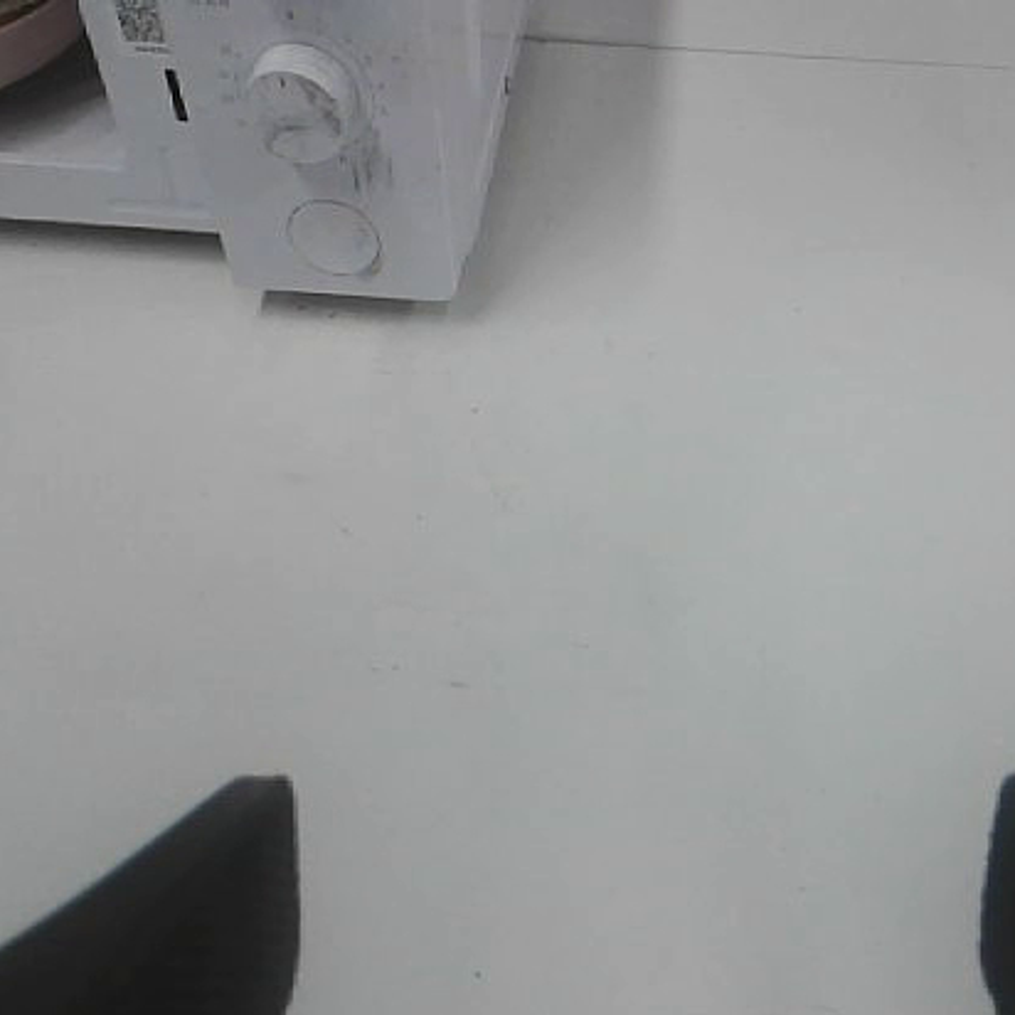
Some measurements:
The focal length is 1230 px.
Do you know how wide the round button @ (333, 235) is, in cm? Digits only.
3.5
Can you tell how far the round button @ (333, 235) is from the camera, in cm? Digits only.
49.4
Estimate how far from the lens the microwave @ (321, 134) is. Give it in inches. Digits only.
17.3
